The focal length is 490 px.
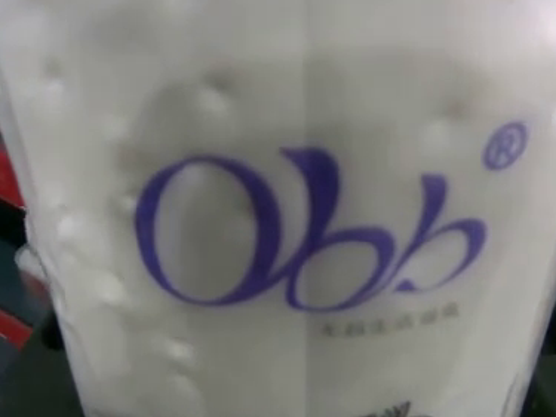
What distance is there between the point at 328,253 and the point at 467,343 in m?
0.025

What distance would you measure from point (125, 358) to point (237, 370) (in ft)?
0.048

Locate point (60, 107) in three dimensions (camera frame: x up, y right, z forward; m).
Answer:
(0.010, -0.022, 0.049)

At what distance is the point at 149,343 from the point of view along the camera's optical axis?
0.059 metres

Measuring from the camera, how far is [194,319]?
0.057 m

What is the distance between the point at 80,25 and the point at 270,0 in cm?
1.8

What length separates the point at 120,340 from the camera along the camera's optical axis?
6.0 centimetres

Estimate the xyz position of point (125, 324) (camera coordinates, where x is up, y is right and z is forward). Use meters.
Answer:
(-0.014, -0.019, 0.059)

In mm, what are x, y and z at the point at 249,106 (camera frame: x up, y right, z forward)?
(10, -3, 46)

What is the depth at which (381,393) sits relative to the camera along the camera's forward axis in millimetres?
63

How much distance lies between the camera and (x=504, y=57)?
4.8 centimetres

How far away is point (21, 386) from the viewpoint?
0.248ft

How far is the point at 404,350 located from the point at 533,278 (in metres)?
0.018

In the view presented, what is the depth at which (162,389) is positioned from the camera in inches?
2.45

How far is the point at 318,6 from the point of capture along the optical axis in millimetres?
44

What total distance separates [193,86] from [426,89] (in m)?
0.022

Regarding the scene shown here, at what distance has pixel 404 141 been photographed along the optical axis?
4.9 cm
